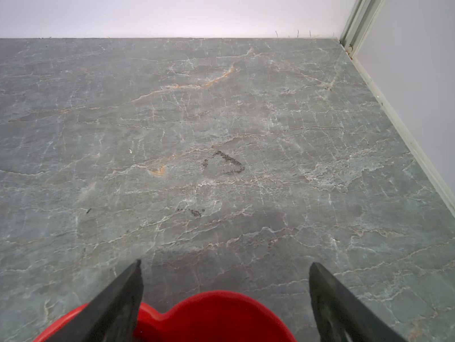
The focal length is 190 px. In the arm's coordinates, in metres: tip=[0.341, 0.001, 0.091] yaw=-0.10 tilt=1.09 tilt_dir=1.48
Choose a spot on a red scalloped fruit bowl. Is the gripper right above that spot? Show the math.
Red scalloped fruit bowl: at (215, 316)
Where the gripper would land: (223, 290)
Gap right in the picture ≈ -0.003 m
Gap up in the picture ≈ -0.015 m
Picture right, in the arm's axes = (cos(yaw), sin(yaw)) = (cos(-0.10), sin(-0.10)) = (0.995, -0.100)
Picture up, in the arm's axes = (-sin(yaw), cos(yaw)) = (0.100, 0.995)
Move = gap right × picture right + gap up × picture up = -0.003 × (0.995, -0.100) + (-0.015) × (0.100, 0.995) = (-0.004, -0.015) m
New position = tip + move = (0.341, 0.001) + (-0.004, -0.015) = (0.337, -0.014) m
Distance to move = √((-0.004)² + (-0.015)²) = 0.016 m
Lined up (within 0.02 m)? 0.016 < 0.02, so yes
